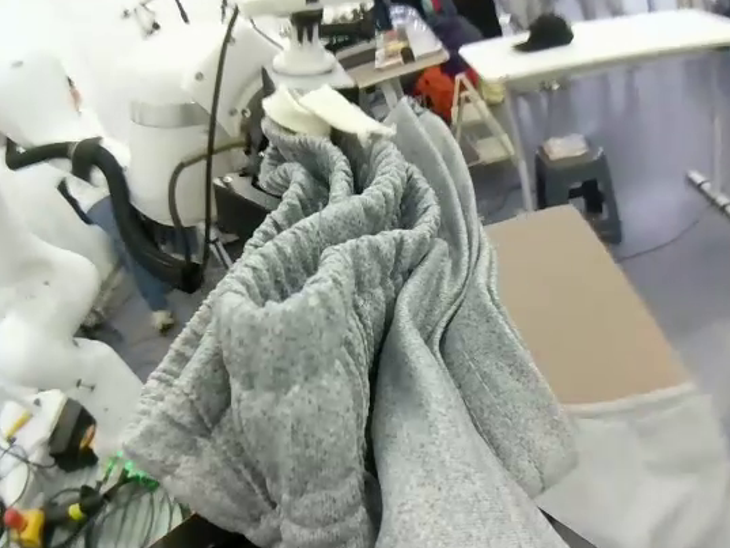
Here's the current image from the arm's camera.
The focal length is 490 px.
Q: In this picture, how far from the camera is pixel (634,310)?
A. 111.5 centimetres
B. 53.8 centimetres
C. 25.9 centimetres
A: B
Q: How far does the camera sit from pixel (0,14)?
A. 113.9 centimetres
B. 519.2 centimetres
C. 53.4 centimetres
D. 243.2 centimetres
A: D
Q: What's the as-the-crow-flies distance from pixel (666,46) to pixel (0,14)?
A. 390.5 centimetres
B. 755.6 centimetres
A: A
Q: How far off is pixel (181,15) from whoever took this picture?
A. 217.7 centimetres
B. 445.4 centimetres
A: A
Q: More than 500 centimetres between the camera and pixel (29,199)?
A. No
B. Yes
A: A
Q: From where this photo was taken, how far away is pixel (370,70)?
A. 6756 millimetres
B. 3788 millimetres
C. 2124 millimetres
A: C
